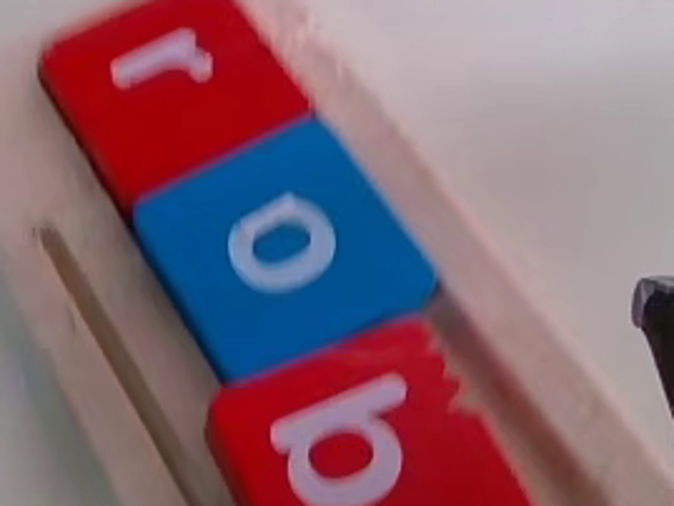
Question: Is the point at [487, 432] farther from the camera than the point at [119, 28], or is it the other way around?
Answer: the point at [119, 28]

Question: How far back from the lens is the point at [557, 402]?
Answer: roughly 13.2 cm

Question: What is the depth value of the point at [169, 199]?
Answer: roughly 13.3 cm

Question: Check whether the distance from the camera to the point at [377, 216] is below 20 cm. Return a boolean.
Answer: true

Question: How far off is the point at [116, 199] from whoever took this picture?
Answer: roughly 13.5 cm

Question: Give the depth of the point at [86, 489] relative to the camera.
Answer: roughly 12.4 cm

